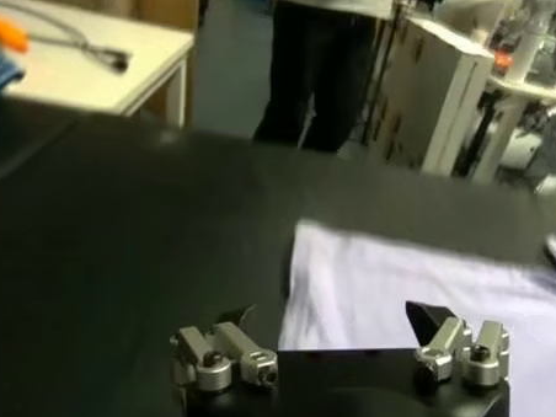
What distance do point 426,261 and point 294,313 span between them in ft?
0.56

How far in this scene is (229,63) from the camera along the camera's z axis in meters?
3.71

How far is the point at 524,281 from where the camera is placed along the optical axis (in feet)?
1.38

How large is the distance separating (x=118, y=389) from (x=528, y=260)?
0.45 metres

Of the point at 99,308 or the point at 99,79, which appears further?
the point at 99,79

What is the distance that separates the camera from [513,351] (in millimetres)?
336

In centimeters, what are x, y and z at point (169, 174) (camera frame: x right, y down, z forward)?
(-12.8, -4.1, 49.5)

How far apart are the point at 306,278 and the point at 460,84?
1.07 metres

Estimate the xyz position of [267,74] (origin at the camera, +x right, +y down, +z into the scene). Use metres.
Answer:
(-0.084, -1.187, 3.633)

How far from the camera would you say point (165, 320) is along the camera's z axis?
321 millimetres

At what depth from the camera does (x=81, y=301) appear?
32.4 cm

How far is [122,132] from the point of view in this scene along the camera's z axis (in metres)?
0.56

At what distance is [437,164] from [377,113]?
680mm

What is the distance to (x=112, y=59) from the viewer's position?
78.9 centimetres

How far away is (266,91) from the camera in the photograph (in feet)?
10.68

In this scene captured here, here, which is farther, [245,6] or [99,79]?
[245,6]

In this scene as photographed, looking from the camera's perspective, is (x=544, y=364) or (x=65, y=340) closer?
(x=65, y=340)
